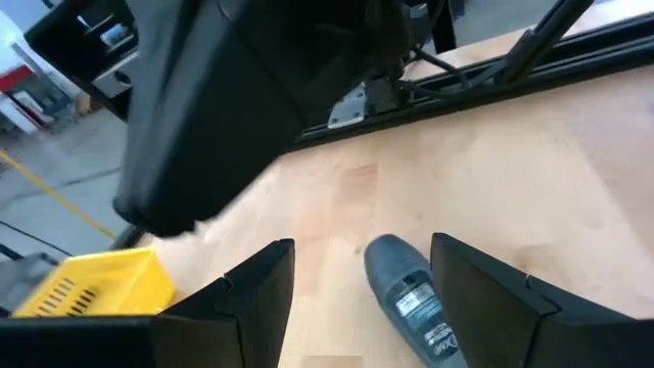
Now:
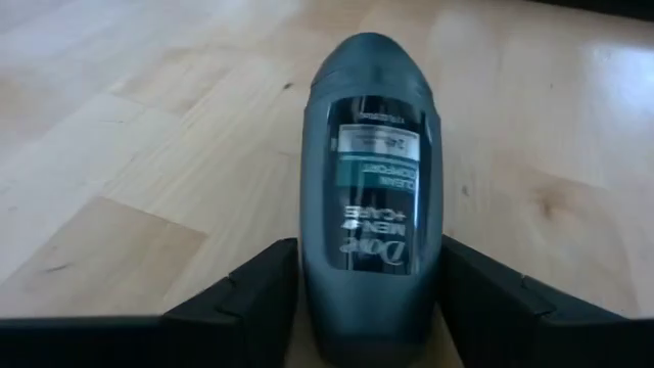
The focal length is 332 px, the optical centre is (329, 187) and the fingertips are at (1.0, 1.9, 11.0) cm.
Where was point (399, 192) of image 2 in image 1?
[437, 314]
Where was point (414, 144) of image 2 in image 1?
[428, 288]
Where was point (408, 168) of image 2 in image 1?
[433, 300]
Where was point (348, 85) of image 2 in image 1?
[391, 279]
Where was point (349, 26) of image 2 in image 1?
[372, 189]
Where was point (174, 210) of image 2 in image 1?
[338, 349]
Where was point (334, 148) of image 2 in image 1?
[401, 315]
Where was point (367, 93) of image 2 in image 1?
[401, 278]
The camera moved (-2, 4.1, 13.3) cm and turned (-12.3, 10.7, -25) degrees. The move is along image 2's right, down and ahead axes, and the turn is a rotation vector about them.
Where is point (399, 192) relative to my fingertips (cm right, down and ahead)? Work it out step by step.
In image 1: (437, 314)
Lens distortion: small
Without the rotation = (437, 314) rotated by (12.3, -10.7, 25) degrees = (326, 254)
Parallax in x = 326 - 399 = -73 px
Pixels from centre = 326 - 329 = -3 px
Depth = (focal length · move right - pixels from centre · move ahead) / parallax = (332 · (-2) - (-3) · 13.3) / (-73) = (-664 - (-39.9)) / (-73) = -624.1 / (-73) = 8.5 cm
Right of the camera = (x - centre x) · depth / focal length = (399 - 329) · 8.5 / 332 = 1.8 cm
Down from the camera = (y - centre y) · depth / focal length = (192 - 187) · 8.5 / 332 = 0.1 cm
Offset = (right, down, depth) - fingertips = (1.8, 0.1, 8.5) - (1.0, 1.9, 11.0) = (0.8, -1.8, -2.5) cm
Between the fingers? no
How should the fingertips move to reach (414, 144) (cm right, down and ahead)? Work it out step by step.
In image 1: (428, 288)
Lens distortion: small
Without the rotation = (428, 288) rotated by (12.3, -10.7, 25) degrees = (329, 231)
Parallax in y = 231 - 144 = 87 px
Pixels from centre = 231 - 187 = 44 px
Depth = (focal length · move down - pixels from centre · move ahead) / parallax = (332 · 4.1 - 44 · 13.3) / 87 = (1361.2 - 585.2) / 87 = 776 / 87 = 8.9 cm
Right of the camera = (x - centre x) · depth / focal length = (414 - 329) · 8.9 / 332 = 2.3 cm
Down from the camera = (y - centre y) · depth / focal length = (144 - 187) · 8.9 / 332 = -1.2 cm
Offset = (right, down, depth) - fingertips = (2.3, -1.2, 8.9) - (1.0, 1.9, 11.0) = (1.3, -3.1, -2.1) cm
Between the fingers? no
